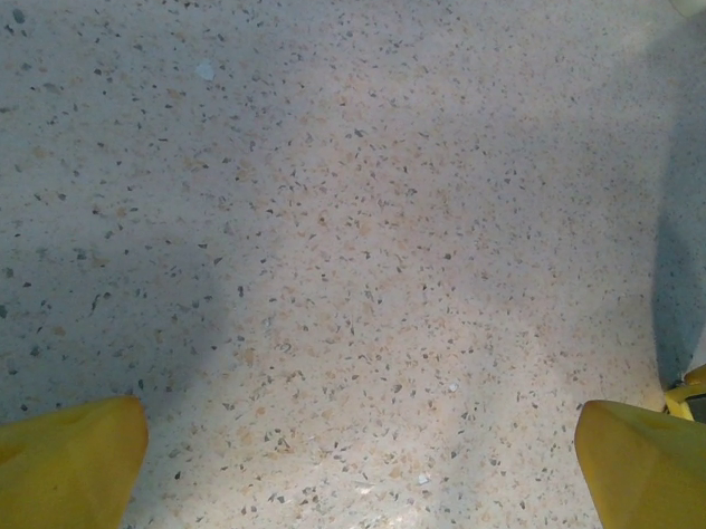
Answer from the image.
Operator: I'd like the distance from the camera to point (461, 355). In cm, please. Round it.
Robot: approximately 21 centimetres
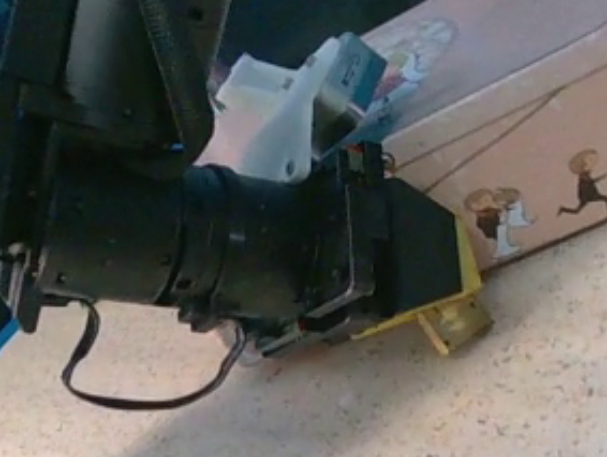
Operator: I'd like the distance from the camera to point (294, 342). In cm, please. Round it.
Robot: approximately 36 centimetres
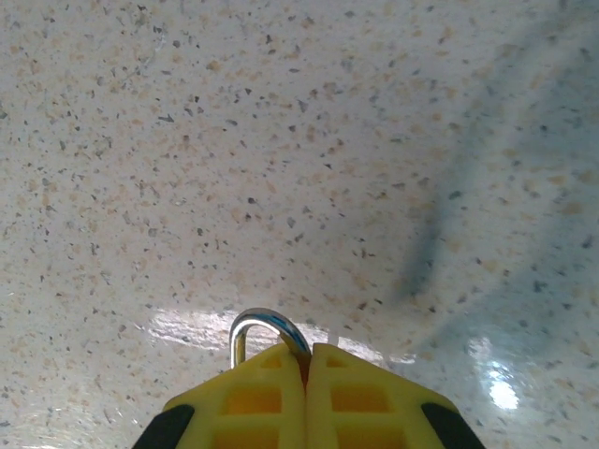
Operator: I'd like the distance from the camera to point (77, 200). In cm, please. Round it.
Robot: approximately 13 centimetres
